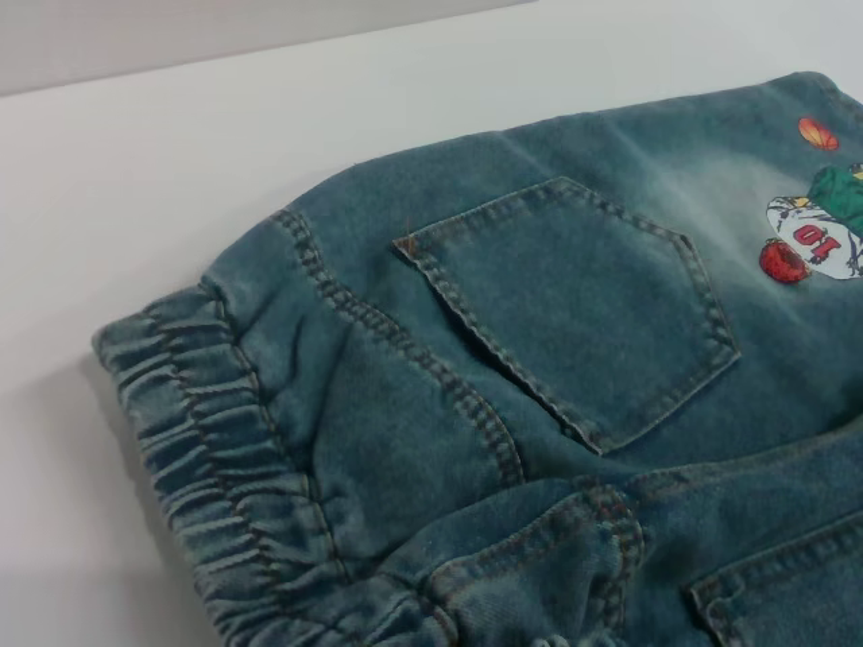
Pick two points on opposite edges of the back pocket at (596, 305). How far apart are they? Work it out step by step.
Real size ≈ 13.4 cm
Edge pixels: (499, 199), (684, 402)
Apparent size = sqrt((684 - 499)^2 + (402 - 199)^2) = 275 px
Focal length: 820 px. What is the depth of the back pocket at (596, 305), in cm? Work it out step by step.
Depth = focal length * real size / apparent size = 820 * 13.4 / 275 = 40.0 cm
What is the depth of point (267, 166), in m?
0.393
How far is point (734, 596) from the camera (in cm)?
31.1
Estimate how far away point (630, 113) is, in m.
0.497
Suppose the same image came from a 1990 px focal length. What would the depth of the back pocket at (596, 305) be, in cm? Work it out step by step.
Depth = focal length * real size / apparent size = 1990 * 13.4 / 275 = 97.0 cm
